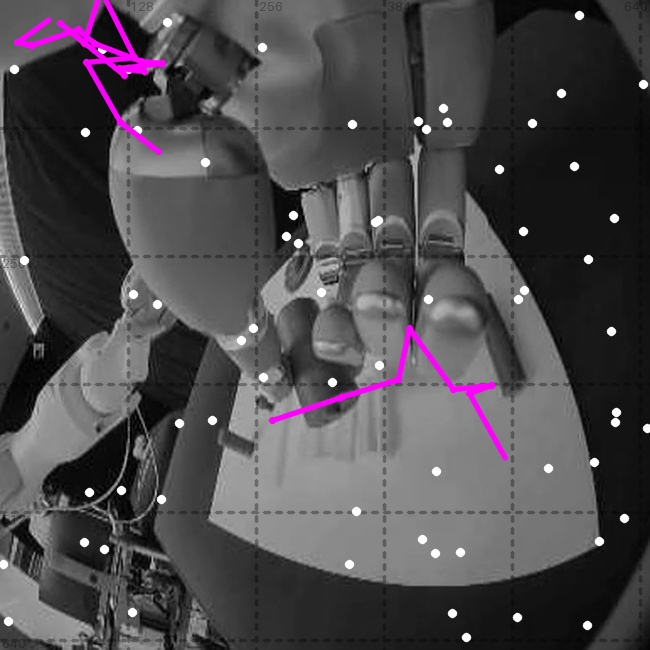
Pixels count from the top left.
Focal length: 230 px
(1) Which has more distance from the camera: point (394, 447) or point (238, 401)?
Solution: point (238, 401)
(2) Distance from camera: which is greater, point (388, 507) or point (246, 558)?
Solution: point (246, 558)
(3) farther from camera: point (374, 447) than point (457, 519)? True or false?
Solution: True
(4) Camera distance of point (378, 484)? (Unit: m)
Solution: 0.131
